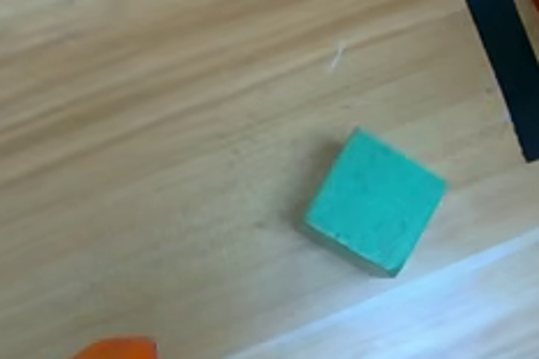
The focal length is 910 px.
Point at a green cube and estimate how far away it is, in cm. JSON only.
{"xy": [372, 212], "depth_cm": 32.9}
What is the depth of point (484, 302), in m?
0.379
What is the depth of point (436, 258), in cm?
37.5
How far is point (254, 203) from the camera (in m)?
0.362
